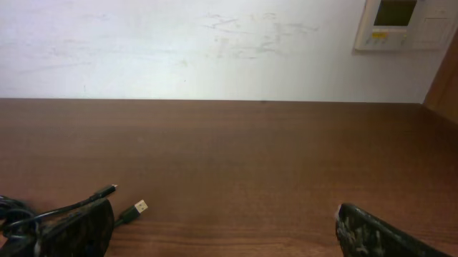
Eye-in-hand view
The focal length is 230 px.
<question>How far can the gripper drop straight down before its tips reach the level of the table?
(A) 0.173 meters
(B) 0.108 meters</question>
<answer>A</answer>
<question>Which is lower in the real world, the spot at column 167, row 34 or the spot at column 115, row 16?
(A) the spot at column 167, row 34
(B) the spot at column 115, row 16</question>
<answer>A</answer>
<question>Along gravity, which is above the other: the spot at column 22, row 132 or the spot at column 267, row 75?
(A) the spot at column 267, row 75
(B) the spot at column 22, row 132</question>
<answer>A</answer>
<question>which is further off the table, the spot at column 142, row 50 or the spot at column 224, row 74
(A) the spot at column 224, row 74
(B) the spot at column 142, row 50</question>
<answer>B</answer>
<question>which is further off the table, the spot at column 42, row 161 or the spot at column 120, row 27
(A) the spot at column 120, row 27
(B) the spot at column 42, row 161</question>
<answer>A</answer>
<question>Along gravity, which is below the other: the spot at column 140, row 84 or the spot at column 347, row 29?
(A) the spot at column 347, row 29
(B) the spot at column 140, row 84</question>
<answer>B</answer>
